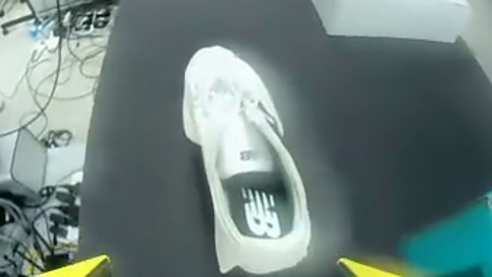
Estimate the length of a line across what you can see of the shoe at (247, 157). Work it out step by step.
Real span ≈ 7.6 cm
Endpoints: (203, 169), (285, 148)
Span in the image = sqrt((285 - 203)^2 + (169 - 148)^2) = 85 px
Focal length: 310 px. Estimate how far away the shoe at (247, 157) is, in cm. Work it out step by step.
Depth = focal length * real span / span in the image = 310 * 7.6 / 85 = 27.7 cm
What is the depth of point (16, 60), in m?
1.574
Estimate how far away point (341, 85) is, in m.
0.413
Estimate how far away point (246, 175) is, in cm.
27.2
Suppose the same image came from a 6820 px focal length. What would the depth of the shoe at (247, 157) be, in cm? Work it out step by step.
Depth = focal length * real span / span in the image = 6820 * 7.6 / 85 = 609.8 cm
